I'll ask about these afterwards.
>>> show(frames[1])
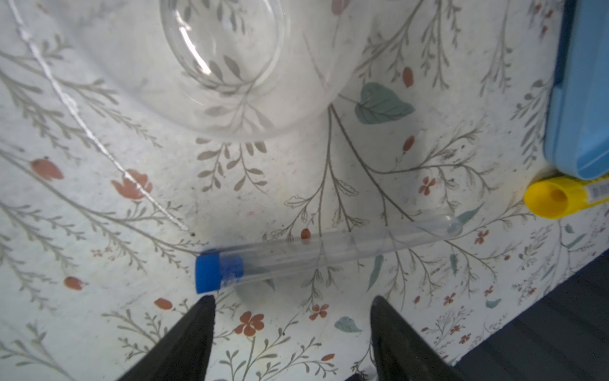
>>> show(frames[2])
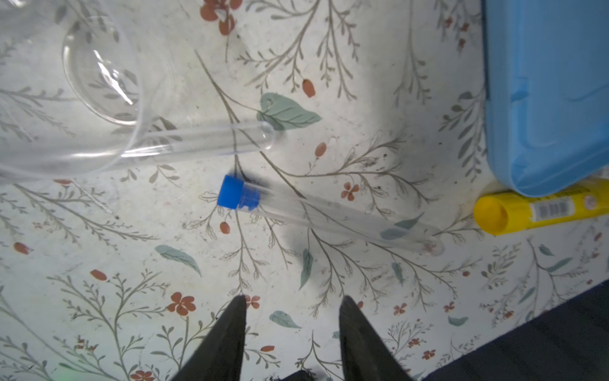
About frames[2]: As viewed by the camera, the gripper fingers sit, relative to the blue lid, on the left.
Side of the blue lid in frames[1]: left.
